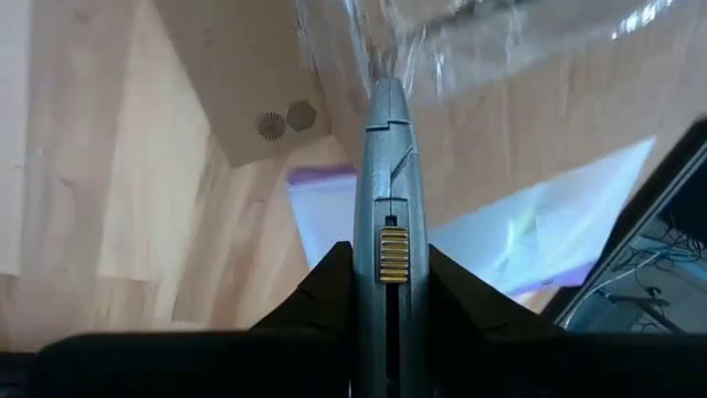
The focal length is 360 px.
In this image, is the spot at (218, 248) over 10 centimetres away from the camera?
Yes.
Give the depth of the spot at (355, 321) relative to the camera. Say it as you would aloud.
Eight centimetres.
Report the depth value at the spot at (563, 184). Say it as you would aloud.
Thirty-two centimetres.
